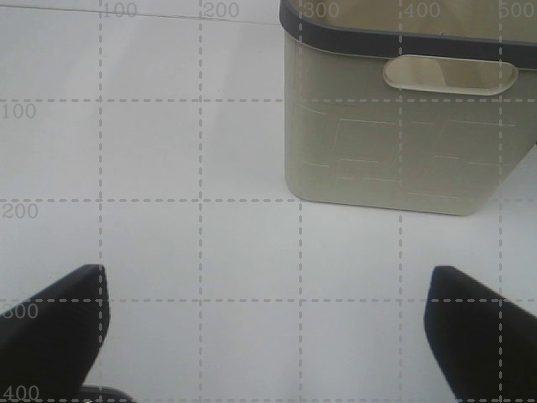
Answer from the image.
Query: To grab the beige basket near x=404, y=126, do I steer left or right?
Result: Hmm, right.
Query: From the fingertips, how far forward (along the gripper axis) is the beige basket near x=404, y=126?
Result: The beige basket near x=404, y=126: 23.5cm.
